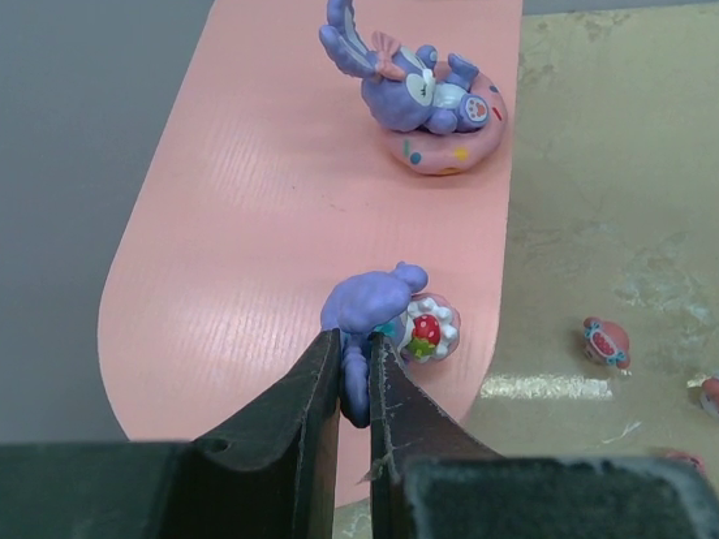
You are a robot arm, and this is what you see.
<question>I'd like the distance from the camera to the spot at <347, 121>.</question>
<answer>25.7 cm.</answer>
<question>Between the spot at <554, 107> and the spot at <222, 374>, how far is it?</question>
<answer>60.7 cm.</answer>
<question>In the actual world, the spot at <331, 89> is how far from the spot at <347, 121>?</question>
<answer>2.3 cm.</answer>
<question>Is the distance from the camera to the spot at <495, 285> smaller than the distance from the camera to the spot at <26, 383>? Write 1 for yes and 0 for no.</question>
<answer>1</answer>
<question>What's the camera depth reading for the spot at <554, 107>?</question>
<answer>66.2 cm.</answer>
